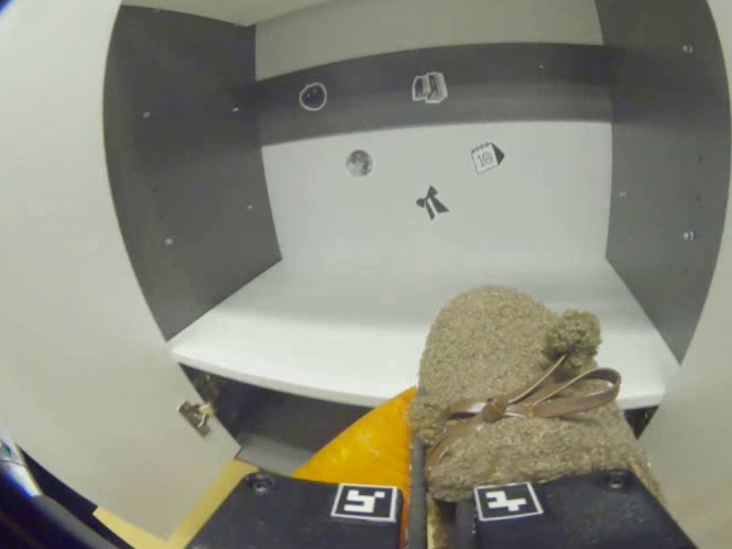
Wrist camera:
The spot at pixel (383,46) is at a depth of 37.6 cm.
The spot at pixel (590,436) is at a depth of 8.0 cm.
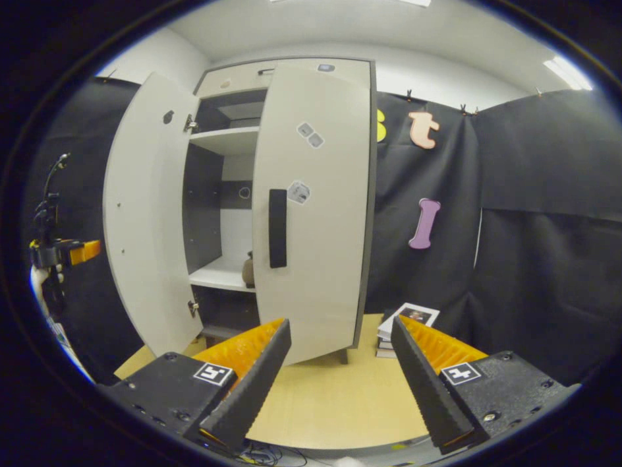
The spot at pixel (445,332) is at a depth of 105.8 cm.
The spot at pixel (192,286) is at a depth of 54.5 cm.
